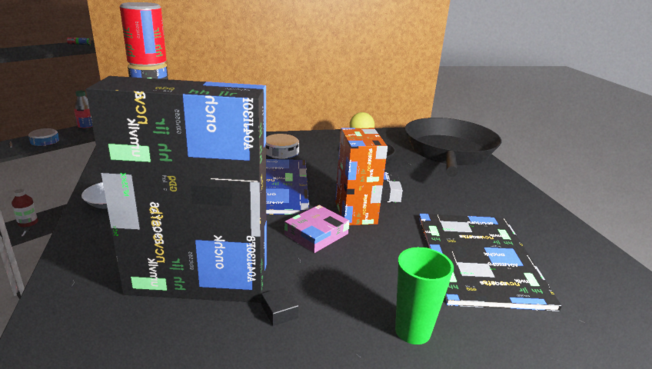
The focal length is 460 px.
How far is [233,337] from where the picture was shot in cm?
58.7

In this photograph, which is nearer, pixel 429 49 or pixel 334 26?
pixel 334 26

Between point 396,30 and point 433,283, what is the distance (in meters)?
1.006

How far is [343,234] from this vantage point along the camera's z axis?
31.57 inches

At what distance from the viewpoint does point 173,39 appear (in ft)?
4.034

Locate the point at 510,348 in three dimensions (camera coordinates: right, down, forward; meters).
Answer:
(0.237, 0.212, 0.596)

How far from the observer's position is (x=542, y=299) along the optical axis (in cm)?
67.0

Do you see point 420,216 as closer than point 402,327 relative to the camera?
No

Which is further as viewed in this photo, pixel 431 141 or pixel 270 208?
pixel 431 141

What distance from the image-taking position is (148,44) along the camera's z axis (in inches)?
34.66

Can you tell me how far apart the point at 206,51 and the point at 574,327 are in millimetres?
1074

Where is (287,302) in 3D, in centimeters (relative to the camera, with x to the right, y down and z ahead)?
(-5.1, 15.7, 61.7)

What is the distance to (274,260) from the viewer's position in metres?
0.733

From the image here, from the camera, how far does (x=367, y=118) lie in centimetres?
119.7

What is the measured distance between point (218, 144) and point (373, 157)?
0.321 meters

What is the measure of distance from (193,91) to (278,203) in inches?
15.18

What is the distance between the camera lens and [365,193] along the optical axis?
2.669 ft
